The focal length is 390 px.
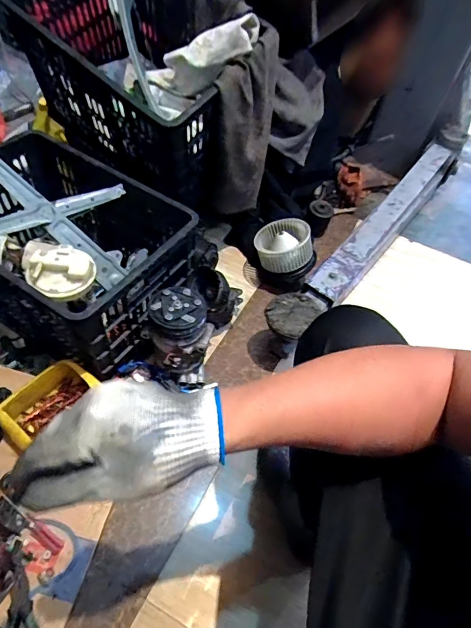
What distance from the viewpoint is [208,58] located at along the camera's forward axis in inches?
32.90

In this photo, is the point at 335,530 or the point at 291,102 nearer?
the point at 335,530

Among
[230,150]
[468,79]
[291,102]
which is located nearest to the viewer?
[230,150]

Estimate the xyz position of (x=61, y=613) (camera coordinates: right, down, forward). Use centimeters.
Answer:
(-28.4, 48.8, 59.0)

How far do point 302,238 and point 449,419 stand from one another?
825 millimetres

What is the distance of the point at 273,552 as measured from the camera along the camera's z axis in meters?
0.684

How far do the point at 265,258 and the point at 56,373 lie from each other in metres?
0.583

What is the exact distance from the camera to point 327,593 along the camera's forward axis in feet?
1.112

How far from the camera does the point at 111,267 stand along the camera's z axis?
87.3cm

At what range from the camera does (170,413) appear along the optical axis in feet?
0.872

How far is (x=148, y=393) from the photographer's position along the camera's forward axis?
278 mm

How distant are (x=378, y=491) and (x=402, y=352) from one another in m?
0.139

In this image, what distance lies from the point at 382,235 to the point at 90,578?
1079 mm

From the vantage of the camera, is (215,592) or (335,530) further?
(215,592)

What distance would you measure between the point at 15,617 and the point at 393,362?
2.301 feet

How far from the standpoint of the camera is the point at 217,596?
63.1cm

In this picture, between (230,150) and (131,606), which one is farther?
(230,150)

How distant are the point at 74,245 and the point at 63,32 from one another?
64.1cm

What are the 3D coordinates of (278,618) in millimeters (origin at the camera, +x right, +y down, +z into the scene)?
(74, 522, 623)

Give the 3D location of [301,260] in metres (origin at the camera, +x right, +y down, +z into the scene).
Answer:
(0.176, -0.137, 1.072)

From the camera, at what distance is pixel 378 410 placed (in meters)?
0.308

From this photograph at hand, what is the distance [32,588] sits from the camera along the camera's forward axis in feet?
1.986

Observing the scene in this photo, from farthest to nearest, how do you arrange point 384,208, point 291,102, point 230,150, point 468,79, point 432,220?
point 468,79
point 432,220
point 384,208
point 291,102
point 230,150
